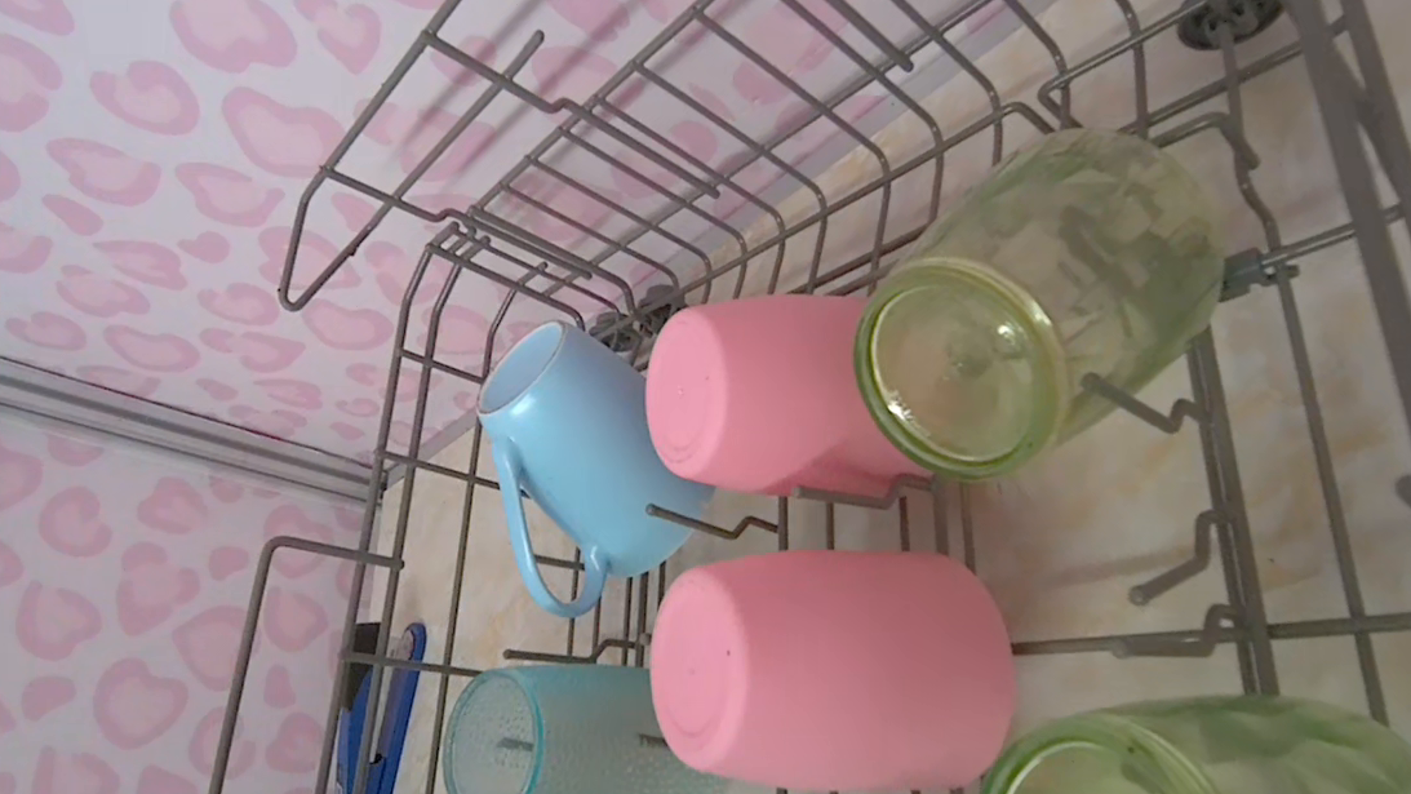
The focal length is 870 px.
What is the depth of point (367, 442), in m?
0.898
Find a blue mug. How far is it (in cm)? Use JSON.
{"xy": [563, 397], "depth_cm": 38.8}
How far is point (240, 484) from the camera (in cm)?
87.6
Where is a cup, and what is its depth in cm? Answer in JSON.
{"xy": [830, 660], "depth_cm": 25.9}
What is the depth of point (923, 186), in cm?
40.4
